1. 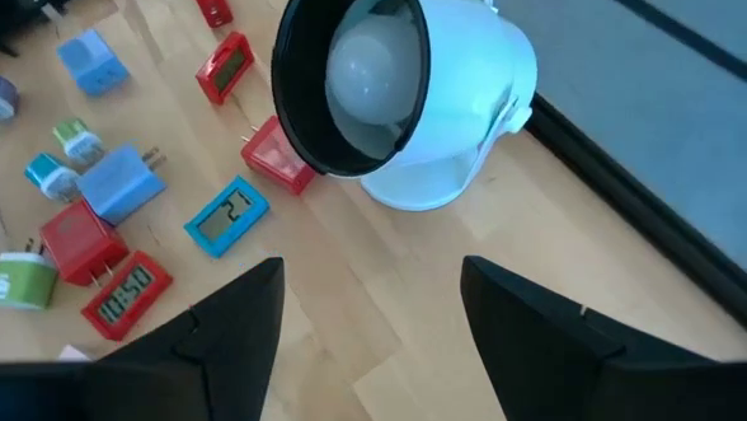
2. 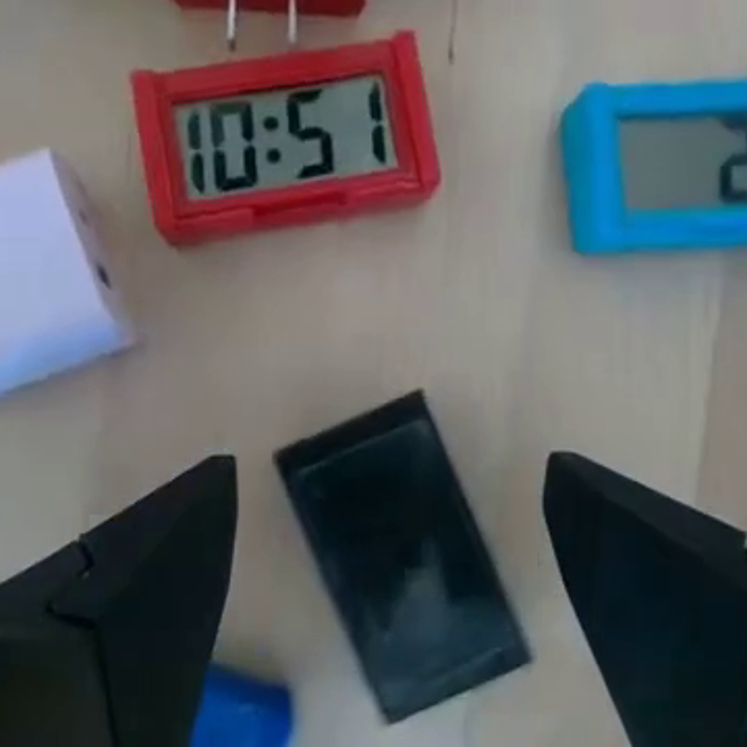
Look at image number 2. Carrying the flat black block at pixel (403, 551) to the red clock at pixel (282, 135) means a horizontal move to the left in the frame.
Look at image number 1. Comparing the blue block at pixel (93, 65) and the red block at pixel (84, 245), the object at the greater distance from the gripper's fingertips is the blue block.
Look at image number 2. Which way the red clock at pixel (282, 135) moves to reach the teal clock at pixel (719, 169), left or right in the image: right.
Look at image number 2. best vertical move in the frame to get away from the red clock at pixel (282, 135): down
